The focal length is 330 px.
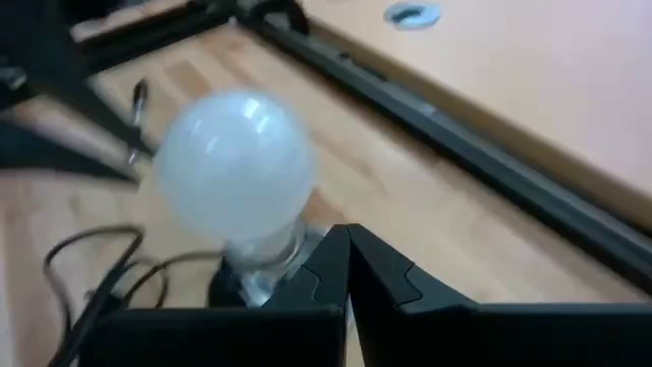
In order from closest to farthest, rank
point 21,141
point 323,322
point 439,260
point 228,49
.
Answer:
1. point 323,322
2. point 21,141
3. point 439,260
4. point 228,49

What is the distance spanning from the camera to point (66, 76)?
0.402 feet

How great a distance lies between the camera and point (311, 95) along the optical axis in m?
0.369

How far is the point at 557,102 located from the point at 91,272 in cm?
43.5

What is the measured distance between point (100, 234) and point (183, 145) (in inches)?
8.74

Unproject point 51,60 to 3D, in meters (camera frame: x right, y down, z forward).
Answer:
(-0.100, -0.045, 0.120)

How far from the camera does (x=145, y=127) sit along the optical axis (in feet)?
1.161

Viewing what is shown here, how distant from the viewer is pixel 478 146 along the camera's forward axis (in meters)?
0.280

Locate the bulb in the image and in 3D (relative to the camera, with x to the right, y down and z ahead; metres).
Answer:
(236,167), at (-0.027, -0.005, 0.103)

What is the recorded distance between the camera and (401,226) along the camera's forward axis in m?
0.253

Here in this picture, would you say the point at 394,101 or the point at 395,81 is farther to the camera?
the point at 395,81

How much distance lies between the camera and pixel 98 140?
347mm

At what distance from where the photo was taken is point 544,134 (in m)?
0.295

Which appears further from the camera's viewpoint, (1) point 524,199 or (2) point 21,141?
(1) point 524,199

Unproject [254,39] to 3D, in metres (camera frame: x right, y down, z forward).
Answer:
(-0.099, -0.201, 0.464)

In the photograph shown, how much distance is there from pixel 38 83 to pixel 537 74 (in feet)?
1.354

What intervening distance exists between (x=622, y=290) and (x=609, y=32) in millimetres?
349

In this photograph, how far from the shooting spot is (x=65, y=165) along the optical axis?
12.4cm
